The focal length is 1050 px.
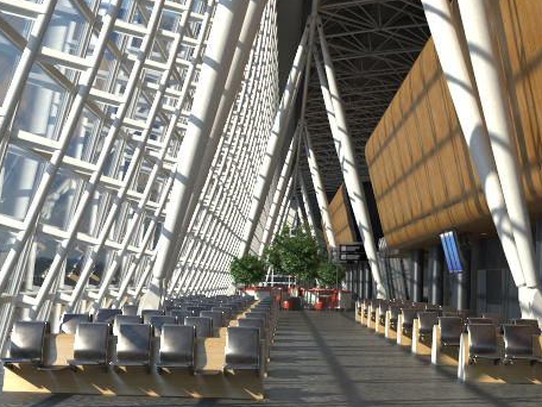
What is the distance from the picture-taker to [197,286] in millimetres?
45464

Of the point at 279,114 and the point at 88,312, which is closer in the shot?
the point at 88,312

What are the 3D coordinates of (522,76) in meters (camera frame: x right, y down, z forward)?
(4.55, -2.29, 19.45)

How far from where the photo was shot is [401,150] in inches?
1472

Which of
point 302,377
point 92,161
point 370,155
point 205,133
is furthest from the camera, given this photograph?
point 370,155

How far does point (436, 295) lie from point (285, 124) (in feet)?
59.0

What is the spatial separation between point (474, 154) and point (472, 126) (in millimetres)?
585

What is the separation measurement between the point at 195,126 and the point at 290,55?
39674 millimetres

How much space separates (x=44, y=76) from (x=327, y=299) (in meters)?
43.8

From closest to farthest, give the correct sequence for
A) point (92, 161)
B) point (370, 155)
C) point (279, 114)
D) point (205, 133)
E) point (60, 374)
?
1. point (60, 374)
2. point (92, 161)
3. point (205, 133)
4. point (370, 155)
5. point (279, 114)

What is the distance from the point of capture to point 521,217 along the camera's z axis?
2037cm

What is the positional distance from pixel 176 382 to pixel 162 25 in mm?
11366

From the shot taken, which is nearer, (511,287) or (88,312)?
(88,312)

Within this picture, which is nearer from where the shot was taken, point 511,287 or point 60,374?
point 60,374

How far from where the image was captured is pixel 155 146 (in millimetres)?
21478

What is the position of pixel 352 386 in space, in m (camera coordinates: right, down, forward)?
(1.14, 2.57, 14.73)

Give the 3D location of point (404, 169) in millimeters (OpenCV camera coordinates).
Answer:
(4721, -1184, 37592)

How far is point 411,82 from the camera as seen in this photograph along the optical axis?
105 ft

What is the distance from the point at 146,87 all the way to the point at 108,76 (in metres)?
3.02

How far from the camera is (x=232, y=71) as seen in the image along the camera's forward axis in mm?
22763

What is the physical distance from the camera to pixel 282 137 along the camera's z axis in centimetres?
5654

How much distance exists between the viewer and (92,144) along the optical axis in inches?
736

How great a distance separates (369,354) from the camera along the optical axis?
846 inches
